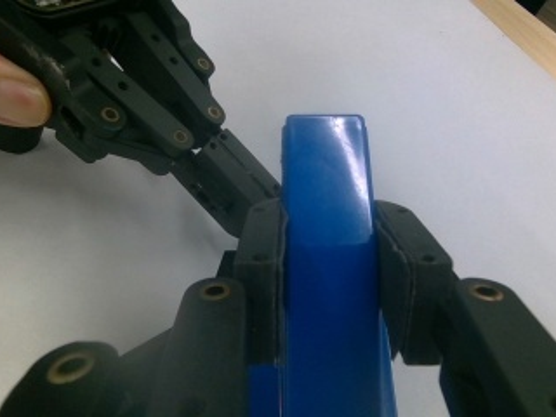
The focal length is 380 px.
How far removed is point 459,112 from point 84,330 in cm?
24.3

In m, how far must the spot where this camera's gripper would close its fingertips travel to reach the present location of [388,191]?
0.099

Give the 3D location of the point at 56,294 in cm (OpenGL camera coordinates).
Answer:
(-8.8, -3.4, -15.4)

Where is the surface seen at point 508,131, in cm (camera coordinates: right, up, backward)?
(14.8, 5.0, -23.5)

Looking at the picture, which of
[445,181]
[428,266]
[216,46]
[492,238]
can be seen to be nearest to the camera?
[428,266]

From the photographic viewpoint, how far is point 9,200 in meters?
0.180

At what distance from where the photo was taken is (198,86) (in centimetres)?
14.4

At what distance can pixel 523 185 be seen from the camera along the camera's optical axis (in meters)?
0.208

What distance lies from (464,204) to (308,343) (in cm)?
14.9

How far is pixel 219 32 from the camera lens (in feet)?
0.924

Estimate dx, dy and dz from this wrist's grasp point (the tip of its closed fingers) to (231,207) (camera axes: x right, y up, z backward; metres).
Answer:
(-0.030, 0.007, -0.027)

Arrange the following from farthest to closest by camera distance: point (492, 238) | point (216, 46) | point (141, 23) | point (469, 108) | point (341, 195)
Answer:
point (216, 46)
point (469, 108)
point (492, 238)
point (141, 23)
point (341, 195)

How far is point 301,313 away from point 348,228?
22 mm

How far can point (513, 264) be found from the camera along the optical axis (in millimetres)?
175

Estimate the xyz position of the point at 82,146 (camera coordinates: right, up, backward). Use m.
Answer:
(-0.062, 0.020, -0.122)

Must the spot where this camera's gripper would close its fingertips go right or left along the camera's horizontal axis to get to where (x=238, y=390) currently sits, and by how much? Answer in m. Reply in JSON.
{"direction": "left", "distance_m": 0.018}

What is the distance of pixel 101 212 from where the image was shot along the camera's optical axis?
0.587 feet

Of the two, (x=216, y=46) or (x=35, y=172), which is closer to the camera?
(x=35, y=172)

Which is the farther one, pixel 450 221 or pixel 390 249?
pixel 450 221

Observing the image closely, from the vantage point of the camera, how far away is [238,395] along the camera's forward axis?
0.048 meters

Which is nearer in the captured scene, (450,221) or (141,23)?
(141,23)

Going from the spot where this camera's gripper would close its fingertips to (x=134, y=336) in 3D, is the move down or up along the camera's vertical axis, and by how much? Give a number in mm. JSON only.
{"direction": "down", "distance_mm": 42}

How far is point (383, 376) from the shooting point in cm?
8.3

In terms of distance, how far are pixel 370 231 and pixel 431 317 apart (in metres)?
0.023

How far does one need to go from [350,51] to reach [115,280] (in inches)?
8.85

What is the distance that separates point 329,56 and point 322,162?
20.4 centimetres

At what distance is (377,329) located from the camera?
0.278ft
